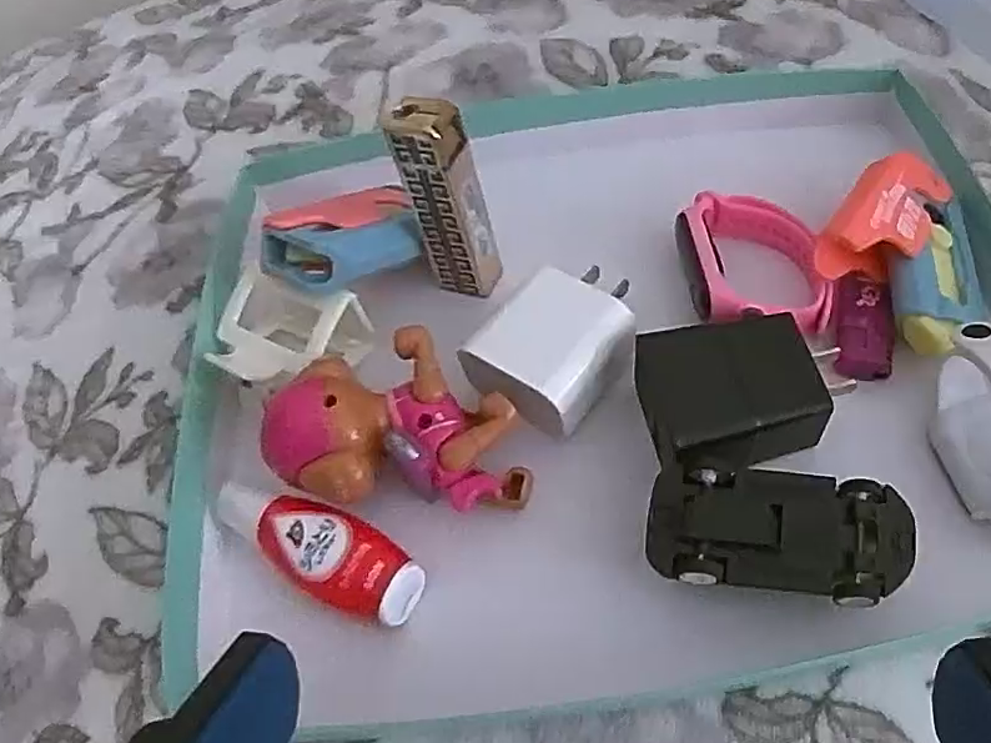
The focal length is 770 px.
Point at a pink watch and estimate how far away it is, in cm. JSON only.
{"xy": [744, 219], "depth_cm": 27.4}
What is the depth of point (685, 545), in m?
0.201
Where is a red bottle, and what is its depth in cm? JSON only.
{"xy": [328, 551], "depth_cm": 20.9}
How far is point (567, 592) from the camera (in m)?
0.220
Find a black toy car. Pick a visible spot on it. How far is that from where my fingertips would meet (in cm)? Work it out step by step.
Where the fingertips would meet: at (615, 625), depth ≈ 12.9 cm
Black toy car: at (751, 528), depth ≈ 19.9 cm
Ahead = object depth - fingertip depth = 19.9 - 12.9 = 7.0 cm
Right of the fingertips ≈ 3.7 cm
Down from the fingertips ≈ -0.6 cm
Distance = sqrt(ahead^2 + right^2 + down^2) = sqrt(7.0^2 + 3.7^2 + (-0.6)^2) = 7.9 cm
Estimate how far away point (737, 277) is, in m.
0.274
